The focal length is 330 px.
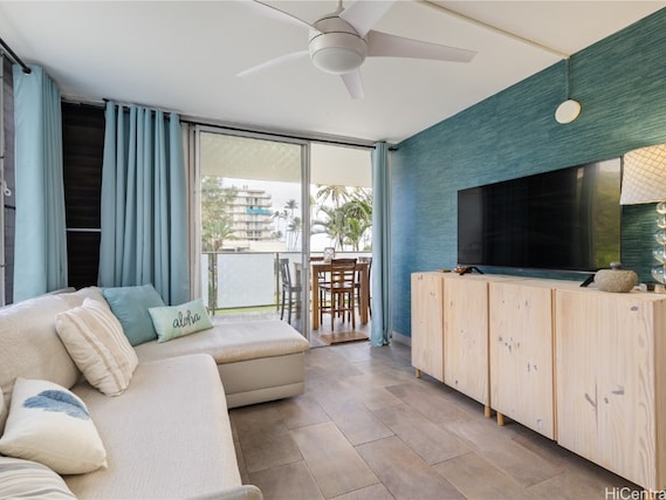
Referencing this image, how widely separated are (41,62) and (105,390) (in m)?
2.27

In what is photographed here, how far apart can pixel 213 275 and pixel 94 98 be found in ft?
6.21

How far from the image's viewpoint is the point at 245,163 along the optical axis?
355cm

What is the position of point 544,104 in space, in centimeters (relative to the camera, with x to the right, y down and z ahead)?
(154, -106, 242)

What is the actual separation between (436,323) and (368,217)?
5213 millimetres

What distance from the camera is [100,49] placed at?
6.86ft

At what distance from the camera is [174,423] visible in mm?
1287

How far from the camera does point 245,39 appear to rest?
201 cm

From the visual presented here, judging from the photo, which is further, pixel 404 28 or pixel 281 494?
pixel 404 28

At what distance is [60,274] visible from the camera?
245cm

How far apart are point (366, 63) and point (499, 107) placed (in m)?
1.26

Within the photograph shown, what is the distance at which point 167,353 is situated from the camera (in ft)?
7.11

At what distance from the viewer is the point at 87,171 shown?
9.47 ft

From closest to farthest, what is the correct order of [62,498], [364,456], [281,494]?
[62,498]
[281,494]
[364,456]

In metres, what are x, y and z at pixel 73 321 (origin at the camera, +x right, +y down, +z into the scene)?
(-1.27, 0.35, 1.58)

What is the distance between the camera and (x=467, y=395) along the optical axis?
94.7 inches

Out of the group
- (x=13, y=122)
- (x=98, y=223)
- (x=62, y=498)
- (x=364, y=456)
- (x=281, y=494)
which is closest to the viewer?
(x=62, y=498)

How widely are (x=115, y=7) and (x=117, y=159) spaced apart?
1423 mm

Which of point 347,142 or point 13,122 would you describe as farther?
point 347,142

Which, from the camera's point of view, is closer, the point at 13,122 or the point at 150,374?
the point at 150,374

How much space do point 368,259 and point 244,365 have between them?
3.46 m

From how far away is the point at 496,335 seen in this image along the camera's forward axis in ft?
7.17

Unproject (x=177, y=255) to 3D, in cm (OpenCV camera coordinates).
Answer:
(-146, 6, 303)
